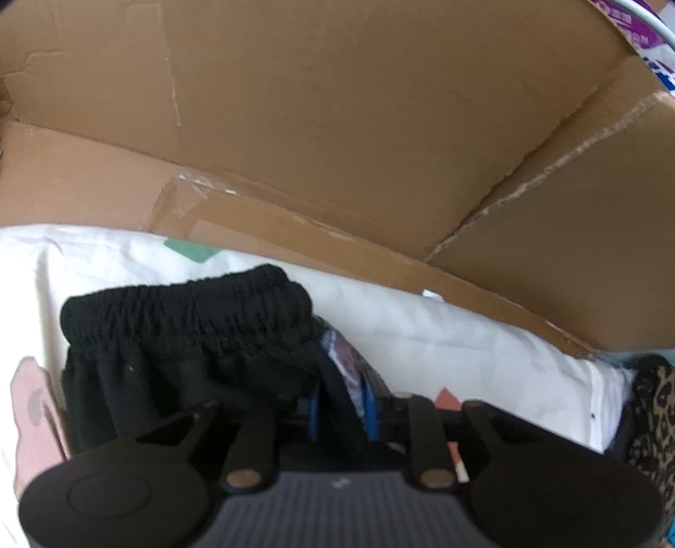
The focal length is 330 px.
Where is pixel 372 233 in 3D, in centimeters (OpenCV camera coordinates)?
(2.4, -2.8, 23.1)

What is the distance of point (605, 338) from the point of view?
0.215m

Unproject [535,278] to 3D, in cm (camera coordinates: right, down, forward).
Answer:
(13.0, 0.0, 19.3)

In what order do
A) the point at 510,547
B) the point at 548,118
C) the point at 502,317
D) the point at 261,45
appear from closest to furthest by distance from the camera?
the point at 510,547, the point at 548,118, the point at 261,45, the point at 502,317

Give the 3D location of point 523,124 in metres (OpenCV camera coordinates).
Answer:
(0.081, -0.068, 0.120)

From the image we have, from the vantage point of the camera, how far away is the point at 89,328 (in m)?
0.147

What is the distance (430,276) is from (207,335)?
0.511 feet

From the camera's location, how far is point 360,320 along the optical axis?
0.672 feet

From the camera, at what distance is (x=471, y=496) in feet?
0.154

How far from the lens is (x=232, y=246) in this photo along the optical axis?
21.8cm

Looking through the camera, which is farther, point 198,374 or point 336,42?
point 198,374

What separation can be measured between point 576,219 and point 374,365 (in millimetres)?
142

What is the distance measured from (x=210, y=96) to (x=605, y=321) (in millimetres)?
316

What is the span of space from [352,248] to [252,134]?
104 millimetres

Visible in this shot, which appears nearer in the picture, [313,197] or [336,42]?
[336,42]

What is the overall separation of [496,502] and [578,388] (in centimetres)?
23.7

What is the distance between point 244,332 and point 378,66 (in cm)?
14.5

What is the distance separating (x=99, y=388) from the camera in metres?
0.135

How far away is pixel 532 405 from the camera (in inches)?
7.78

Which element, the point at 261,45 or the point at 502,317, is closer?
the point at 261,45

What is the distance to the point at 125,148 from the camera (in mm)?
236

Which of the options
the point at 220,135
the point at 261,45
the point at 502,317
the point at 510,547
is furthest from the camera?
the point at 502,317

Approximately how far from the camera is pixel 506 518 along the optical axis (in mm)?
40
